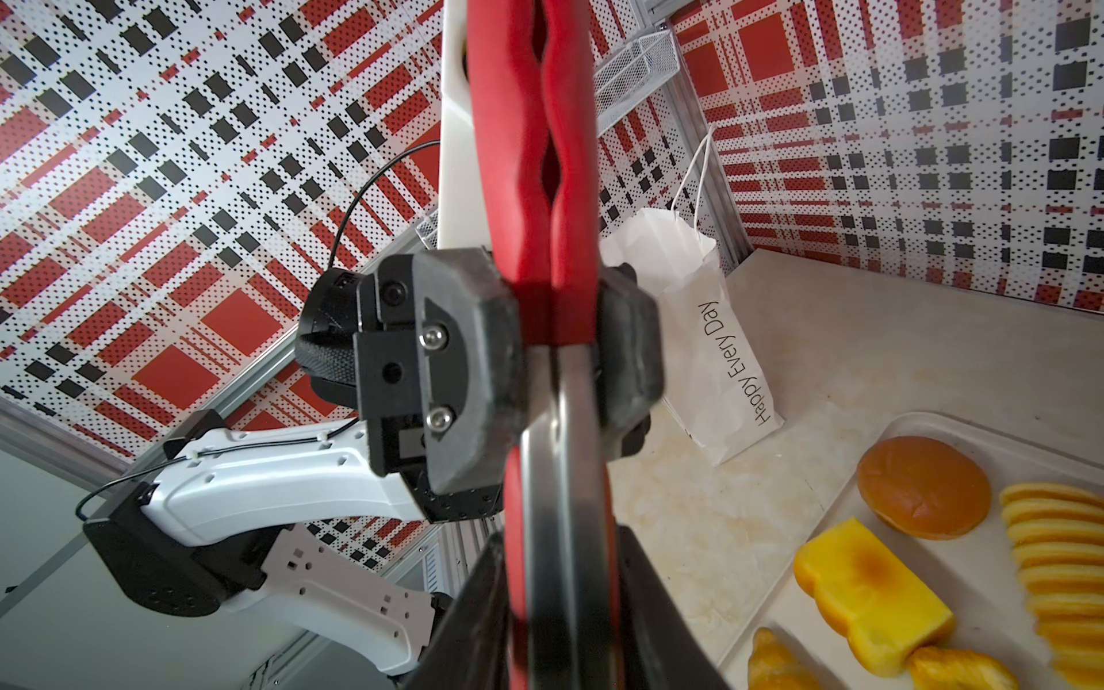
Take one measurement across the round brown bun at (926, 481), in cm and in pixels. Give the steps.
Actual span: about 8.9 cm
Edges: (902, 531), (945, 443)
Apparent span = sqrt((945 - 902)^2 + (531 - 443)^2) = 98 px
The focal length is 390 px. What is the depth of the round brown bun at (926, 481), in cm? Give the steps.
Depth = focal length * actual span / apparent span = 390 * 8.9 / 98 = 35.4 cm
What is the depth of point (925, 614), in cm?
30.3
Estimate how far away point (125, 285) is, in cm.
48.4
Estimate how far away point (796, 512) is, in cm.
44.2
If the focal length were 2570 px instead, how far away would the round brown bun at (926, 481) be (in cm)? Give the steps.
Depth = focal length * actual span / apparent span = 2570 * 8.9 / 98 = 233.4 cm
